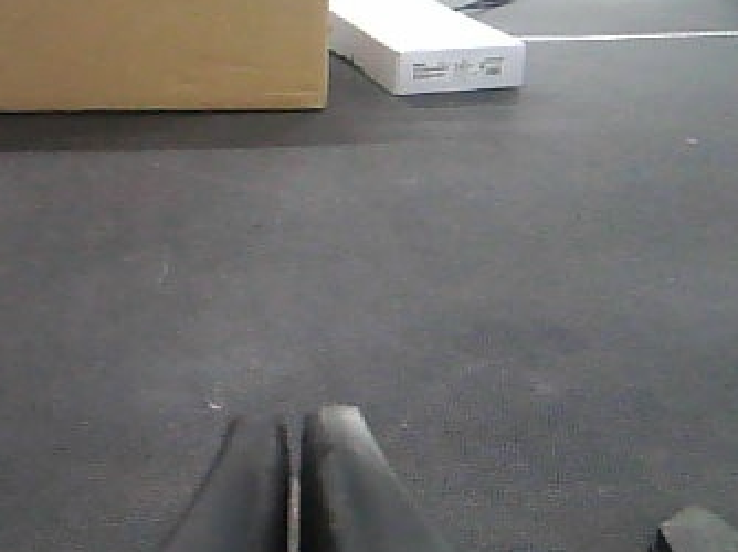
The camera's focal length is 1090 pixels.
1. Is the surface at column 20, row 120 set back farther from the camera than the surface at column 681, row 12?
no
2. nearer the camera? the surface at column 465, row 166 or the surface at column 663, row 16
That's the surface at column 465, row 166.
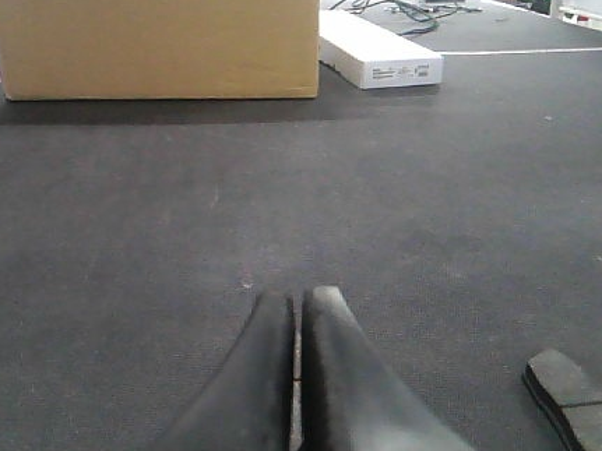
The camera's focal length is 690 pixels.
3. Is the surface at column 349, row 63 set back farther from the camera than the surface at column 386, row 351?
yes
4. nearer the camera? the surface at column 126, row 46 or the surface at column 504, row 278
That's the surface at column 504, row 278.
